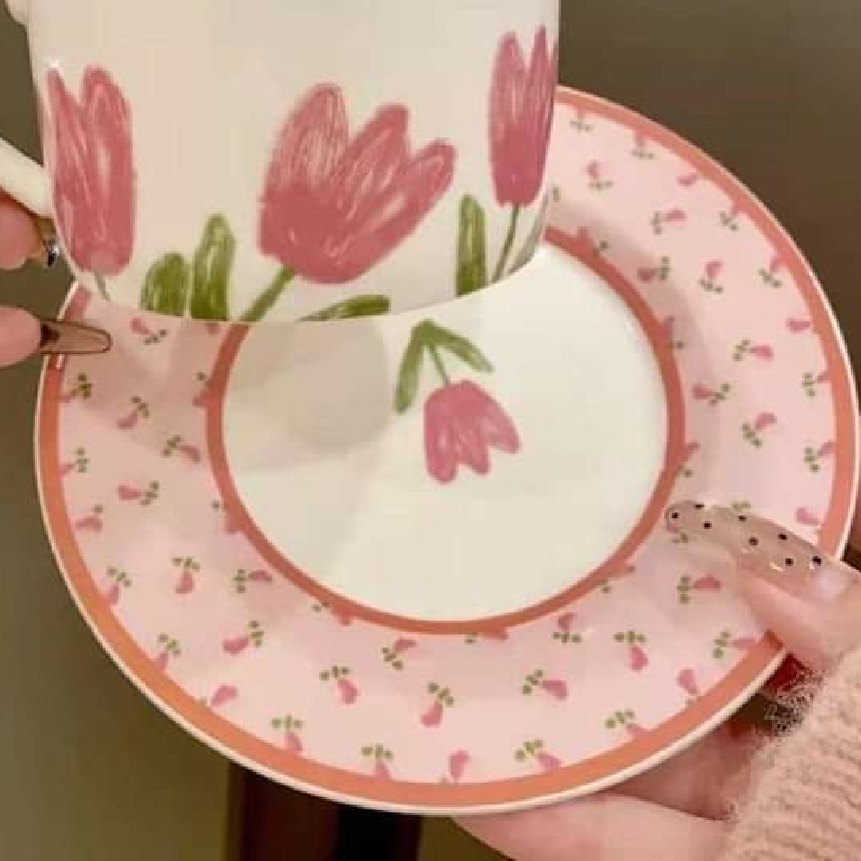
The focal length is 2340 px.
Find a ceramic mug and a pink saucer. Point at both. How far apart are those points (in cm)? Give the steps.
Ceramic mug: at (278, 73), depth ≈ 35.2 cm
Pink saucer: at (463, 496), depth ≈ 43.6 cm
Difference in the image plane ≈ 7.7 cm
Depth difference = 43.6 - 35.2 = 8.4 cm
Total distance = sqrt(difference in the image plane^2 + depth difference^2) = sqrt(7.7^2 + 8.4^2) = 11.4 cm
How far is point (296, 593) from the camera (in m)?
0.423
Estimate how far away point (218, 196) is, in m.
0.362
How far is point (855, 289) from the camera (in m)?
0.541
